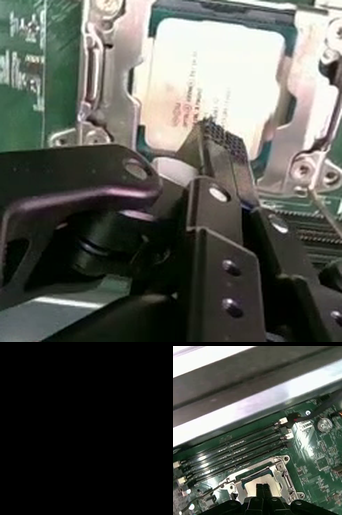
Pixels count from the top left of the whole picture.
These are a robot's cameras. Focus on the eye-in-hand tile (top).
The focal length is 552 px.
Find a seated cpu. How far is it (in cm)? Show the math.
Location: (213, 64)
Edge pixels: (134, 70), (280, 90)
Size in pixels = sqrt((280 - 134)^2 + (90 - 70)^2) = 147 px
True size ≈ 4.5 cm
Depth = focal length * true size / size in pixels = 552 * 4.5 / 147 = 16.9 cm
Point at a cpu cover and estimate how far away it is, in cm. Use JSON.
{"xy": [93, 70], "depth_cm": 17.1}
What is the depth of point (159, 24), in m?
0.162
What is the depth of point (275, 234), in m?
0.121
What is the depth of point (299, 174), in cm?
18.5
